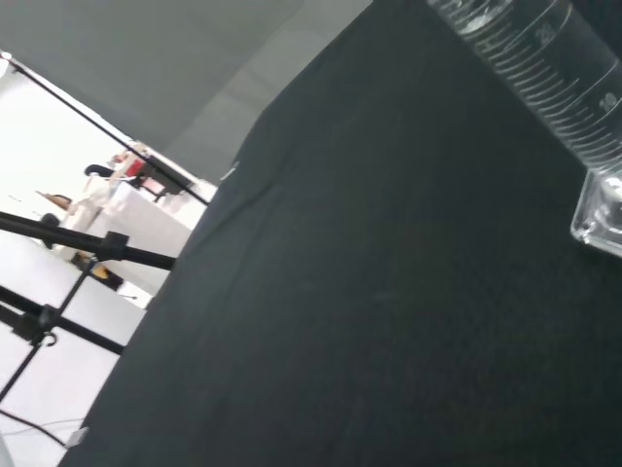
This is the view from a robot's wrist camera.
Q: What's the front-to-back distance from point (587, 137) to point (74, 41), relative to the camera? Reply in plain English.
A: 172 cm.
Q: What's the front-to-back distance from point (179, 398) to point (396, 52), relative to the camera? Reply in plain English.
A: 11 cm.
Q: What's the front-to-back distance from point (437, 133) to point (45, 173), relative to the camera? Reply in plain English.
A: 658 cm.
